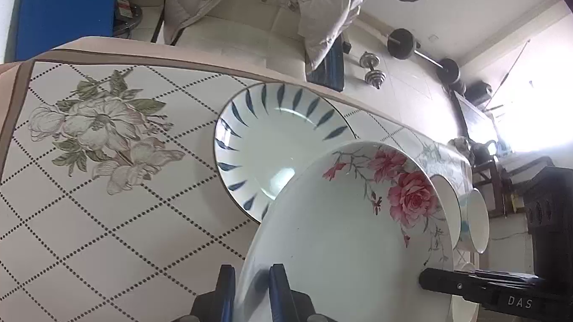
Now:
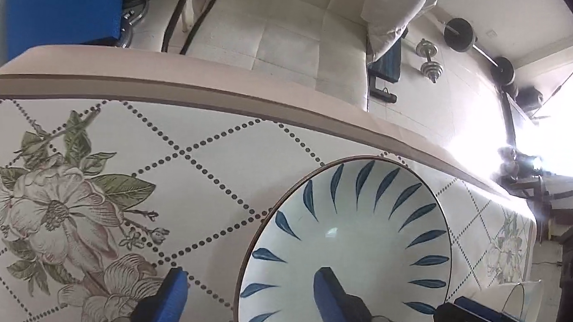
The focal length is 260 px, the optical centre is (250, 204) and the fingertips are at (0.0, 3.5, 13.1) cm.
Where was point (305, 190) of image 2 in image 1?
[246, 97]
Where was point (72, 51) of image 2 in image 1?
[111, 41]
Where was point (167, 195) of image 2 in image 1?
[171, 108]
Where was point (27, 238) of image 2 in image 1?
[75, 137]
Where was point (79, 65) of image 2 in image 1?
[117, 48]
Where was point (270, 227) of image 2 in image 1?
[229, 112]
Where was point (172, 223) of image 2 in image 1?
[175, 120]
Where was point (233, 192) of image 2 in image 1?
[209, 106]
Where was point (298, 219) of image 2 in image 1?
[245, 114]
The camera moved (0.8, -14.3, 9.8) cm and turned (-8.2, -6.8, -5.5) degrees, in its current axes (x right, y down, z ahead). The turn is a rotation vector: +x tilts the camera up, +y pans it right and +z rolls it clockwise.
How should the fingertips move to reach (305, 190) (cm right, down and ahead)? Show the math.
Same point in image 1: (246, 97)
Lens distortion: too large to triangulate
Estimated depth ≈ 14.8 cm
Right of the camera = (x - centre x) * depth / focal length = (305 - 250) * 14.8 / 260 = 3.1 cm
Down from the camera = (y - centre y) * depth / focal length = (190 - 204) * 14.8 / 260 = -0.8 cm
Offset = (right, down, depth) - fingertips = (3.1, -0.8, 14.8) - (0.0, 3.5, 13.1) = (3.1, -4.3, 1.7) cm
Would the fingertips close on that exact spot? no
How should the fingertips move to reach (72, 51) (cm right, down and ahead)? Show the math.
Same point in image 1: (111, 41)
Lens distortion: large, but it has little effect on this depth
With the camera's turn undone = (111, 41) rotated by (8.2, 6.8, 5.5) degrees = (154, -18)
Parallax in x = 154 - 72 = 82 px
Pixels from centre = 154 - 250 = -96 px
Depth = (focal length * move right - pixels from centre * move ahead) / parallax = (260 * 0.8 - (-96) * 9.8) / 82 = (208 - (-940.8)) / 82 = 1148.8 / 82 = 14.0 cm
Right of the camera ≈ -13.8 cm
Down from the camera ≈ -11.9 cm
Offset = (right, down, depth) - fingertips = (-13.8, -11.9, 14.0) - (0.0, 3.5, 13.1) = (-13.8, -15.4, 0.9) cm
Would the fingertips close on that exact spot? no
